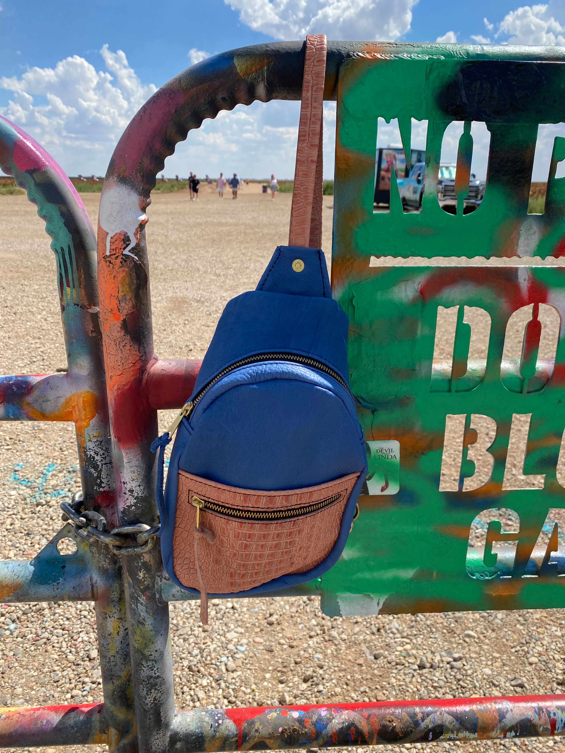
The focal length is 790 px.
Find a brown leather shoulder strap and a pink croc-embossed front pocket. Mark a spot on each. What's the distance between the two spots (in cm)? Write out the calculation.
Brown leather shoulder strap: pixel (310, 150), depth ≈ 70.1 cm
Pink croc-embossed front pocket: pixel (252, 532), depth ≈ 69.0 cm
Offset across the image ≈ 34.3 cm
Depth offset = 70.1 − 69.0 = 1.1 cm
Total distance = √(offset across the image² + depth offset²) = √(34.3² + 1.1²) = 34.3 cm
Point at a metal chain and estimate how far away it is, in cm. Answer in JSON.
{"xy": [99, 532], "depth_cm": 78.9}
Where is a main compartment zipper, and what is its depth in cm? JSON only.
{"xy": [245, 362], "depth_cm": 68.0}
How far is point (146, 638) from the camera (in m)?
0.84
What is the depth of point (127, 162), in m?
0.71
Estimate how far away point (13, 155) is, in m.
0.74
